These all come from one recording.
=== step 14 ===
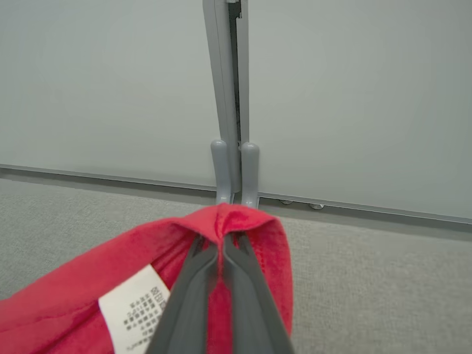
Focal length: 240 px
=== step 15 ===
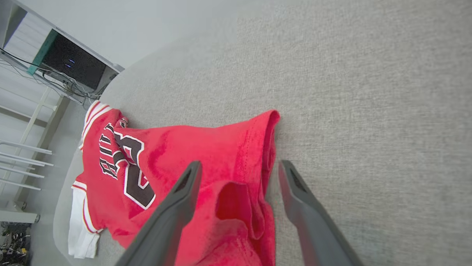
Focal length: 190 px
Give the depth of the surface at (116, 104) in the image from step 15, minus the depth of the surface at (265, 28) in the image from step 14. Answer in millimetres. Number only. 81
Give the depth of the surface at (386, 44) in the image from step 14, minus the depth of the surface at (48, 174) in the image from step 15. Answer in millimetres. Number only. -1520
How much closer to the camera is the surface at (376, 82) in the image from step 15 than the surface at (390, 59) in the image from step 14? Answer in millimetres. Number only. 211
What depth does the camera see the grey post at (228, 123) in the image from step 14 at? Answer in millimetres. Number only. 487
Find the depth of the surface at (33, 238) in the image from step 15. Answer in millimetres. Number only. 1670
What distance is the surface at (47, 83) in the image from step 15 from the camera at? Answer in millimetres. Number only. 1427
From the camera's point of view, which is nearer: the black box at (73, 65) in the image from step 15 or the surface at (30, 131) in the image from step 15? black box at (73, 65) in the image from step 15
